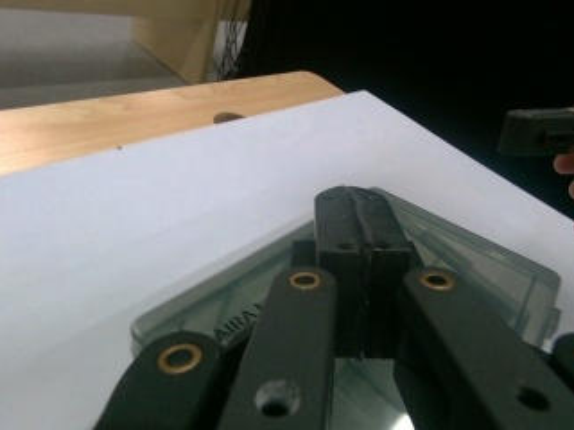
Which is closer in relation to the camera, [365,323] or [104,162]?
[365,323]

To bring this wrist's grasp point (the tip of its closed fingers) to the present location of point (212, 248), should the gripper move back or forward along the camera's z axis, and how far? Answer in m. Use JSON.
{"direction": "forward", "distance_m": 0.147}

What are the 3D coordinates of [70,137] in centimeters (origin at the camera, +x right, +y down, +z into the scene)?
(-17.9, -6.5, 33.1)

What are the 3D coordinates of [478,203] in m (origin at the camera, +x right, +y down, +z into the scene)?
(0.214, -0.013, 0.424)

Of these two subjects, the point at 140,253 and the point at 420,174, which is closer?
the point at 140,253

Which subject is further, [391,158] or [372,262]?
[391,158]

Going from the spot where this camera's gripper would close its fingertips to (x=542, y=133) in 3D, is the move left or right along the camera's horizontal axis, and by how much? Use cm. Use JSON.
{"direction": "right", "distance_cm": 12.9}

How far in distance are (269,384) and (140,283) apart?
0.624ft

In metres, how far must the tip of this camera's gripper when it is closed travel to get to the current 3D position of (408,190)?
0.307

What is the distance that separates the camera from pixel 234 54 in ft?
5.961

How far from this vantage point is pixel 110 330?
0.648ft

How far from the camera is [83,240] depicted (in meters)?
0.233

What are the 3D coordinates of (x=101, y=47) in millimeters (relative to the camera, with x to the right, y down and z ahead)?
(-892, -809, 1912)

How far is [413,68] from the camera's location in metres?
1.026

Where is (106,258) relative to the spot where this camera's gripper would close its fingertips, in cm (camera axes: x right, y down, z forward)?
(-11.8, 2.3, 11.7)

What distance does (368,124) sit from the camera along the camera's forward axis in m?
0.490

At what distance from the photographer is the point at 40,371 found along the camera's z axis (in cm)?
17.5

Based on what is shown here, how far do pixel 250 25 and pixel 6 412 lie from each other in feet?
4.919

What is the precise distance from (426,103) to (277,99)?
65.6 centimetres

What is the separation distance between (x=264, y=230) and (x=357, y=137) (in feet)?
0.723

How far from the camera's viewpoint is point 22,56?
1638 mm

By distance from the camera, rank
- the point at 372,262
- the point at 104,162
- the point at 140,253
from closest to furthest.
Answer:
the point at 372,262 < the point at 140,253 < the point at 104,162

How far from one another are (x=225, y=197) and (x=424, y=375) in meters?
0.247

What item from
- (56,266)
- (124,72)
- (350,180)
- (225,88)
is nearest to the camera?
(56,266)

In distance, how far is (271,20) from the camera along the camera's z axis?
136.1 cm

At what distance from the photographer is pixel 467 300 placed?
6.6 cm

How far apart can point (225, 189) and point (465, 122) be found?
0.843 metres
